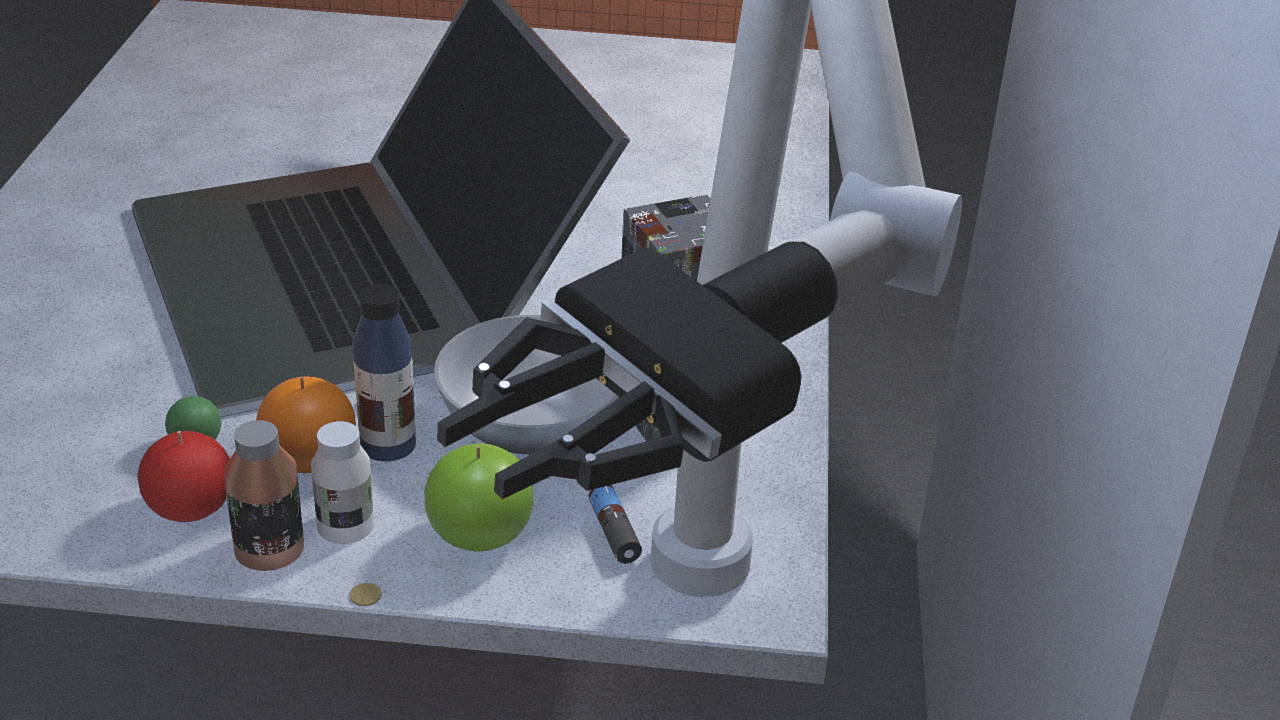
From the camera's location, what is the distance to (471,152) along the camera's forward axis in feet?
5.012

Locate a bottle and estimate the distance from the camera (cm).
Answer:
(263, 499), 115.9 cm

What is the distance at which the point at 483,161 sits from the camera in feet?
4.943

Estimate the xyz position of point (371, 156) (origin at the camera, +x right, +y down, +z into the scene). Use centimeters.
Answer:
(-27.8, -21.1, 171.3)

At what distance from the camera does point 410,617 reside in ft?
3.830

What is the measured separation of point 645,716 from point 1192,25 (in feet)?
4.170

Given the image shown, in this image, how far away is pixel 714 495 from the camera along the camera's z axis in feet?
3.787

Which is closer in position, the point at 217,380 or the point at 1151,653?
the point at 1151,653

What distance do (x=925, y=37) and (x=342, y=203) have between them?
259.1 centimetres

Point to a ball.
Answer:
(193, 417)

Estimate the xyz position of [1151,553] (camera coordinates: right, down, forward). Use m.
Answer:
(0.348, 0.132, 1.125)

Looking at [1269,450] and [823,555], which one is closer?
[823,555]

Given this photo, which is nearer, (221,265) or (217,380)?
(217,380)

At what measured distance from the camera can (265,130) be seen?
175.0 cm

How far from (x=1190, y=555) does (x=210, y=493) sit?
2.240 feet

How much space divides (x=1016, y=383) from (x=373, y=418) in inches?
28.89

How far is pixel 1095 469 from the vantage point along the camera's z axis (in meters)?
1.315

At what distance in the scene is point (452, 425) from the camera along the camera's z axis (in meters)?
0.739

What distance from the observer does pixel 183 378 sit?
1384 millimetres
